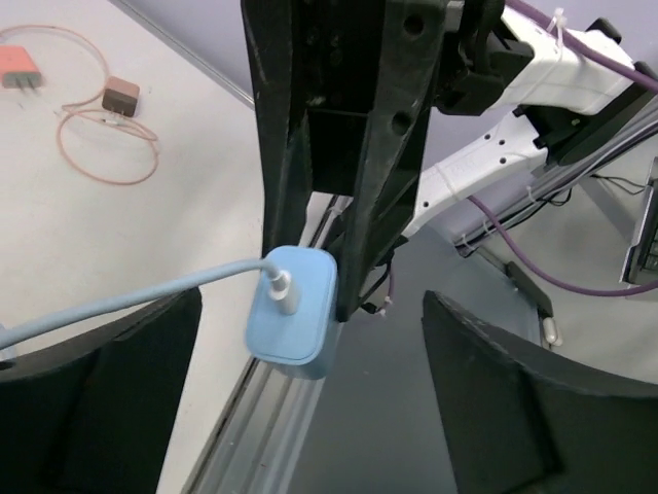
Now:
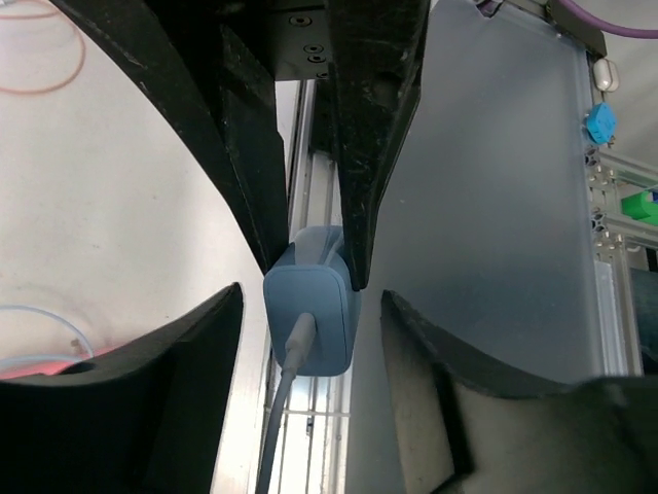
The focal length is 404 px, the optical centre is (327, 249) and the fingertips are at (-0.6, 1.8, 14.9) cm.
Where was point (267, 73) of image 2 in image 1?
[312, 177]
